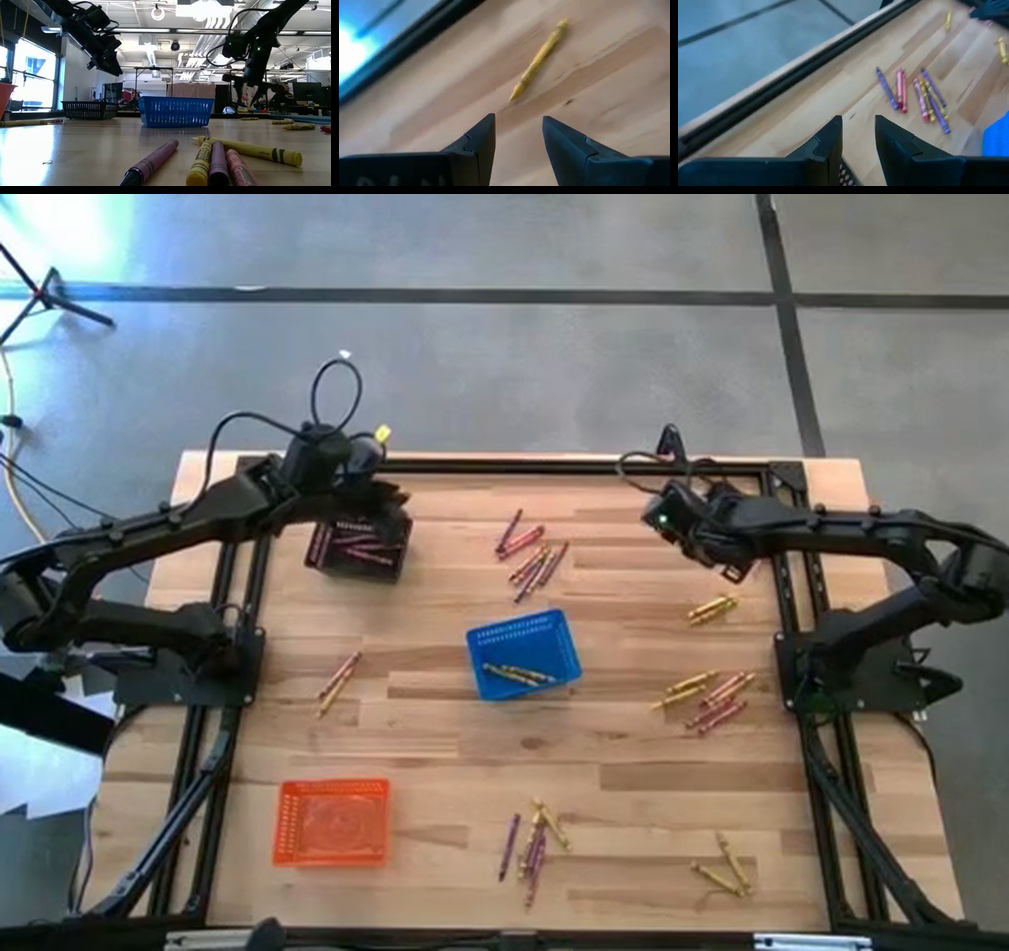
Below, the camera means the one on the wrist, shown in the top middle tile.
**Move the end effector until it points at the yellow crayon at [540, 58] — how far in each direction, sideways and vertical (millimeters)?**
right by 21, then up by 30

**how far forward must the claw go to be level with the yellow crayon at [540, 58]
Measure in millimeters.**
69

